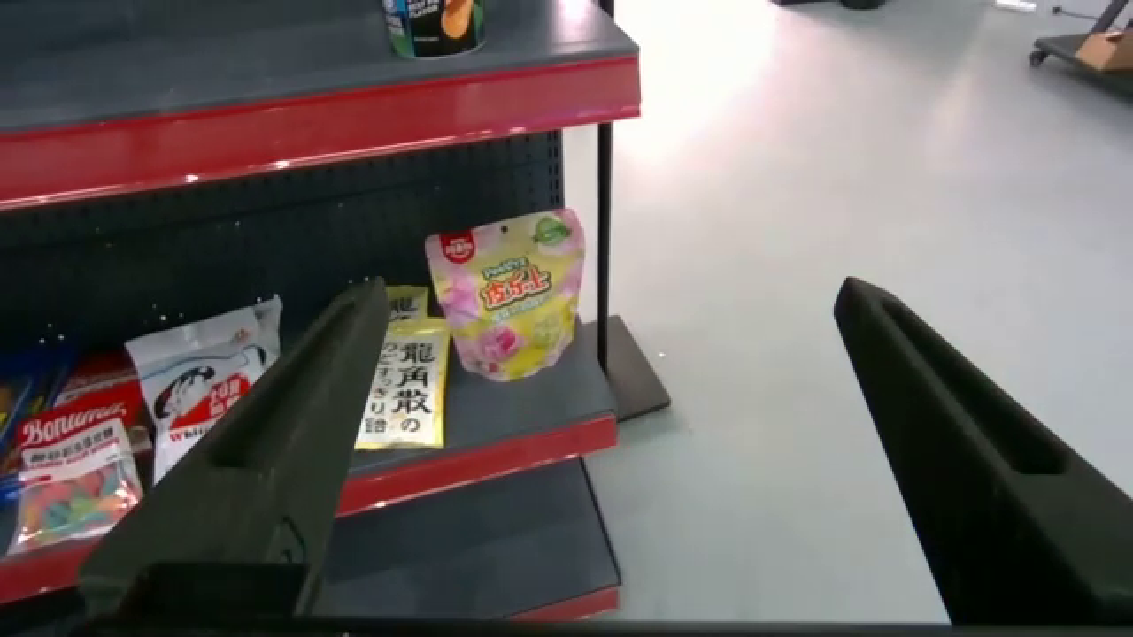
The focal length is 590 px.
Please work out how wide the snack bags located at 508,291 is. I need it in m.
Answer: 0.162 m
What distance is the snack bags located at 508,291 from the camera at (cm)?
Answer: The camera is 65.1 cm from the snack bags located at 508,291.
